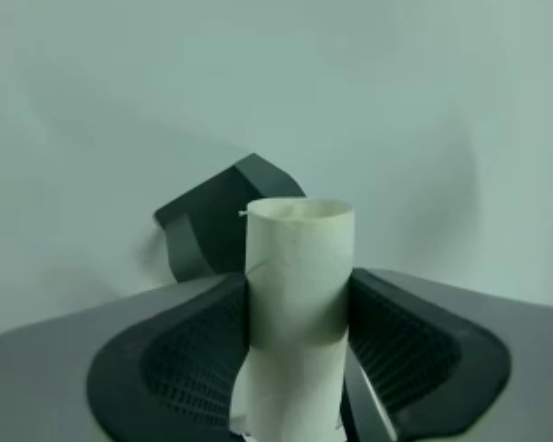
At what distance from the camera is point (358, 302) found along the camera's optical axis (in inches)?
3.67

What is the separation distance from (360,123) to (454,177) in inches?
7.56

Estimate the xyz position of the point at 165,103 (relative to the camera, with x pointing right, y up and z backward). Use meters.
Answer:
(-0.084, 0.083, -0.181)

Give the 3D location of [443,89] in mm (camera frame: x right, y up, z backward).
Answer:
(207, 152, -272)

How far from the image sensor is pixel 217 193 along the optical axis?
210 millimetres

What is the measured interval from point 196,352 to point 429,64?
34.0 cm

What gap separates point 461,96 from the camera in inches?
11.36

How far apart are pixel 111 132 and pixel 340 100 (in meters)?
0.20

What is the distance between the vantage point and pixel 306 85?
0.21 metres

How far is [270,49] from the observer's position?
0.19 m

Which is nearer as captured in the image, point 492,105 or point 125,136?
point 125,136

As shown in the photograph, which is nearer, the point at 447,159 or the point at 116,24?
the point at 116,24

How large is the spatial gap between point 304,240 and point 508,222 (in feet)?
1.95

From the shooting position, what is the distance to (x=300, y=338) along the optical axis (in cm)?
9.5

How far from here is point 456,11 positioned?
0.24 metres

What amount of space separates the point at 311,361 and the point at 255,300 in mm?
31

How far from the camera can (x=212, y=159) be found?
21.0 centimetres

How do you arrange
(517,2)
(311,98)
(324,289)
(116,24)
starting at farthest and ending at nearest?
1. (517,2)
2. (311,98)
3. (116,24)
4. (324,289)

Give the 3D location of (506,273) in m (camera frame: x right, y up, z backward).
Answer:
(0.533, -0.154, -0.540)

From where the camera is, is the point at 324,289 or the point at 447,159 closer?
the point at 324,289

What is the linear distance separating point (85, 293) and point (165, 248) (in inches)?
3.26

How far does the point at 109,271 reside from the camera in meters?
0.22

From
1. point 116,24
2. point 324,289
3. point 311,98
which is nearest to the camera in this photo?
point 324,289
